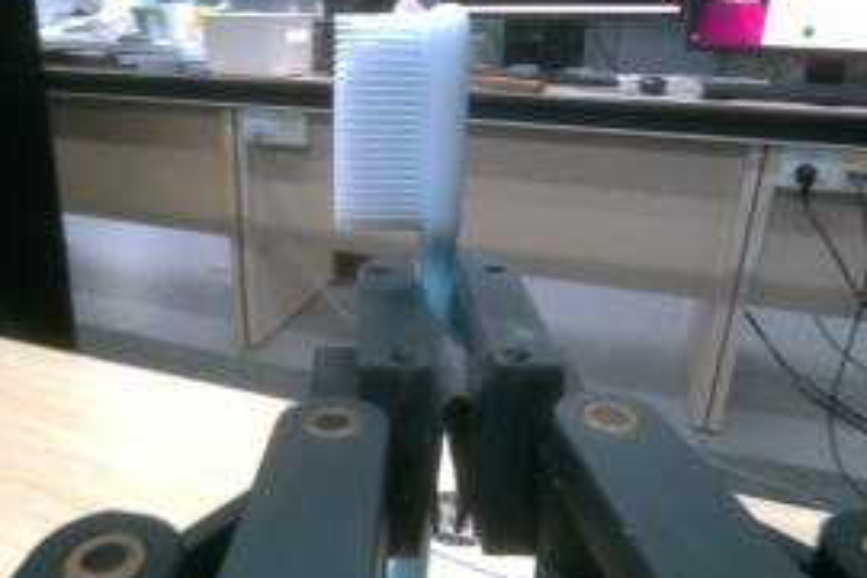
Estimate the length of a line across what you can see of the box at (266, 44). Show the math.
True span ≈ 24.8 cm
Opposite edges: (207, 44), (309, 44)
Span in pixels = 309 − 207 = 102 px
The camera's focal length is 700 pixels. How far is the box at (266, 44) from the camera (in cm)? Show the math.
Distance = focal length × true span ÷ span in pixels = 700 × 24.8 ÷ 102 = 170.2 cm
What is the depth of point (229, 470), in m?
0.47
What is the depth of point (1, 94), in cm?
131.6
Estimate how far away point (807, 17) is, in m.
1.49
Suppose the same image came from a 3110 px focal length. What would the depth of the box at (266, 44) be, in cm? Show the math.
Distance = focal length × true span ÷ span in pixels = 3110 × 24.8 ÷ 102 = 756.2 cm
